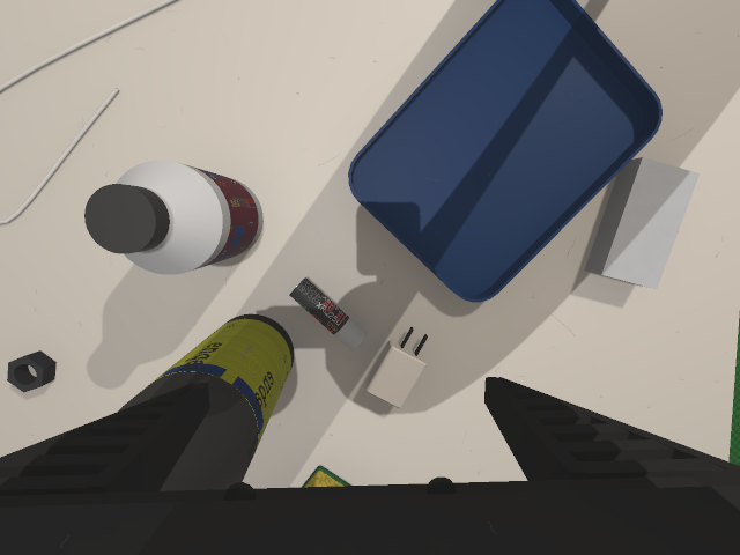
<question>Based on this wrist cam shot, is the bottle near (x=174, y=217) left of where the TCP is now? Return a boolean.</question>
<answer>true</answer>
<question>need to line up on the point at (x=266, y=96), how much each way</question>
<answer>left by 0.062m, then up by 0.134m</answer>
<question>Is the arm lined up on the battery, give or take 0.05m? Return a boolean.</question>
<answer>true</answer>
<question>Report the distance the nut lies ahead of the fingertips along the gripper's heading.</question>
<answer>0.186m</answer>
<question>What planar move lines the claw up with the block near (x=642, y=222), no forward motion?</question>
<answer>right by 0.211m, then up by 0.043m</answer>
